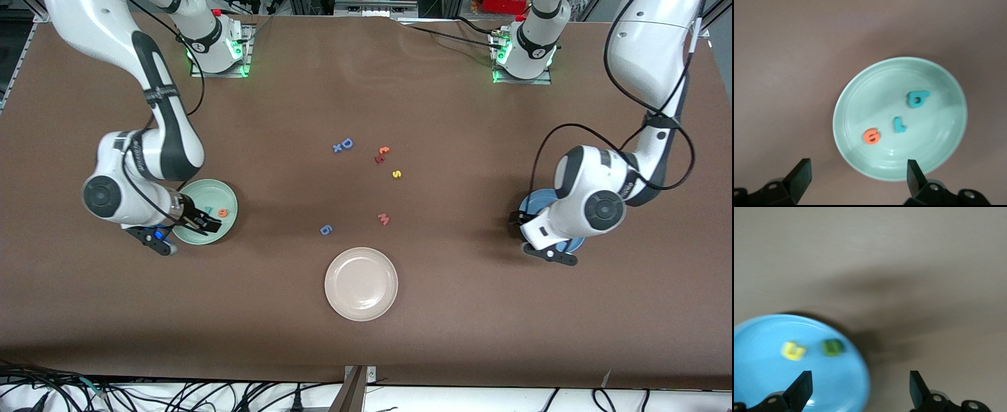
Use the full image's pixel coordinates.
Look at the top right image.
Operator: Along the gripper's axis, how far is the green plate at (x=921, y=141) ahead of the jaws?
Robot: 112 millimeters
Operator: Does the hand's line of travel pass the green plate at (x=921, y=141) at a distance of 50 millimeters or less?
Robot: No
